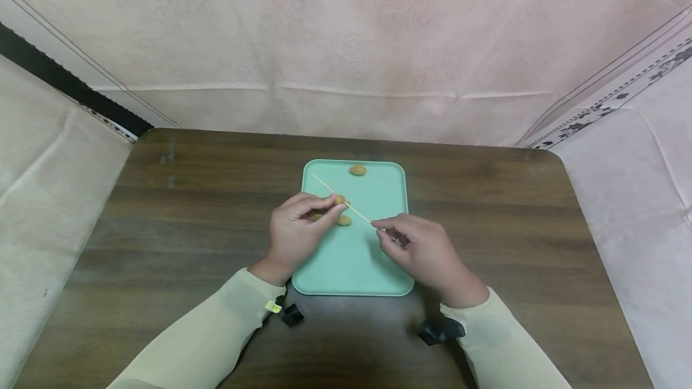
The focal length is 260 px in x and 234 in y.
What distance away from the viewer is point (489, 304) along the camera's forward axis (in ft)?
1.134

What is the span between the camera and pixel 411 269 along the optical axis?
36.0cm

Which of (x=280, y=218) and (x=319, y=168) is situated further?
(x=319, y=168)

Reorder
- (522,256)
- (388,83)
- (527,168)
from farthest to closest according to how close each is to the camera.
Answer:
1. (527,168)
2. (522,256)
3. (388,83)

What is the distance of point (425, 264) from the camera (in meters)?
0.347

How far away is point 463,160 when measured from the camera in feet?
2.011

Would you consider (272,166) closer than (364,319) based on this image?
No

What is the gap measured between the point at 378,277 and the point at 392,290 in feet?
0.110

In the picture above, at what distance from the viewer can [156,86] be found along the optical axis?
1.458 ft

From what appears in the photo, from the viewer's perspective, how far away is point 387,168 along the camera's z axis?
57.1 cm

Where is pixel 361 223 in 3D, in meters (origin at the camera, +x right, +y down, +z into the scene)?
(0.027, 0.063, 0.515)

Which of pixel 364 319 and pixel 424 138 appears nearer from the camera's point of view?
pixel 364 319

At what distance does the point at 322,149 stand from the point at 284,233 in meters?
0.294

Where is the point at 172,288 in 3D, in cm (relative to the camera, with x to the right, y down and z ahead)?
(-30.3, 17.9, 44.1)

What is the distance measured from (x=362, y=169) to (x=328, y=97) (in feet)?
0.572

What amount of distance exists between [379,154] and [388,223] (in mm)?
269

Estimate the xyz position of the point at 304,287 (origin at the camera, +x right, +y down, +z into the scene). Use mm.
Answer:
(-78, 181, 453)

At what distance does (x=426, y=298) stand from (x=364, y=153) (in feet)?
1.186

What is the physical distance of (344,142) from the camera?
0.625 m

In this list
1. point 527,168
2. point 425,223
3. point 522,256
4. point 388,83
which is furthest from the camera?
point 527,168

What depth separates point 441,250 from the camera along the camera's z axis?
0.345 meters

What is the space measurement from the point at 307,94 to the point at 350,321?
460 millimetres

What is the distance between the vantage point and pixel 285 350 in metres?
0.414
